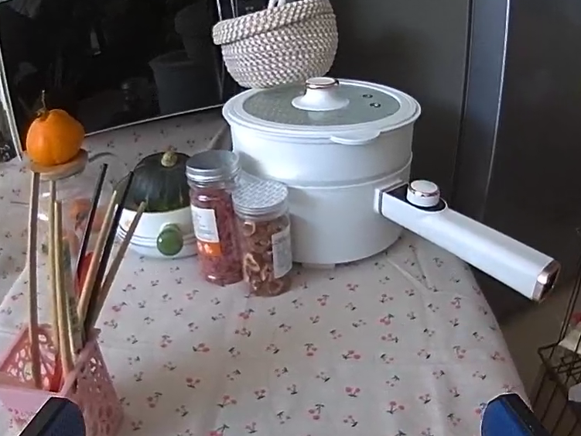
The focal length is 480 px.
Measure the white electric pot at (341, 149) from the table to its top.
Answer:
Roughly 7.6 in
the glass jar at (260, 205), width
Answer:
Roughly 2.1 in
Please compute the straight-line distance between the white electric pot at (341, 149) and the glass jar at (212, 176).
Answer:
Roughly 5.3 in
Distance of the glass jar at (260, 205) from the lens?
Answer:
Roughly 18.8 in
